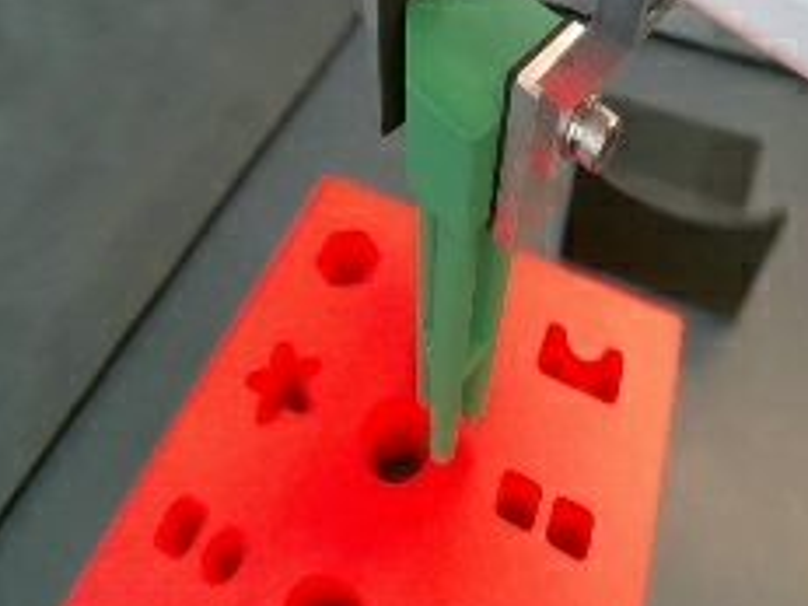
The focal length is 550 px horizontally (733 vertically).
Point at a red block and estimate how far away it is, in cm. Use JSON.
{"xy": [295, 488], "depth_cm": 25.7}
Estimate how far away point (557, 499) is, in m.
0.253
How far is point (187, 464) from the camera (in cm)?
26.5
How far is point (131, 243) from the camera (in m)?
0.364
